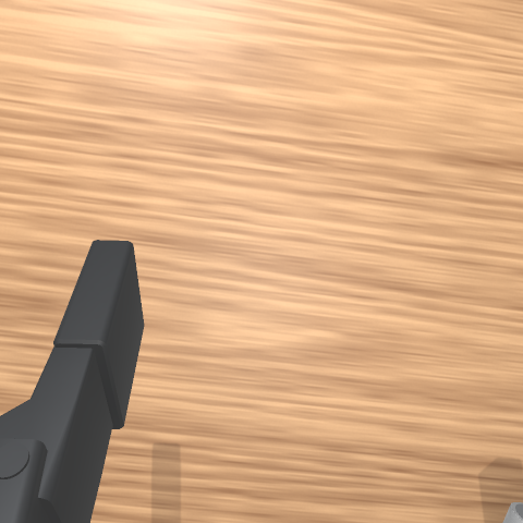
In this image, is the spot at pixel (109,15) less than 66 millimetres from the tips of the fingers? No.
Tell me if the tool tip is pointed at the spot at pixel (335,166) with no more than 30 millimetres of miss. Yes.
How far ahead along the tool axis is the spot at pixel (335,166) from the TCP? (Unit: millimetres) About 82 millimetres.
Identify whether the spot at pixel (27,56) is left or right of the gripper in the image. Left.
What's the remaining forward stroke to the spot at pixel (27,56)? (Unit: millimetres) About 97 millimetres.
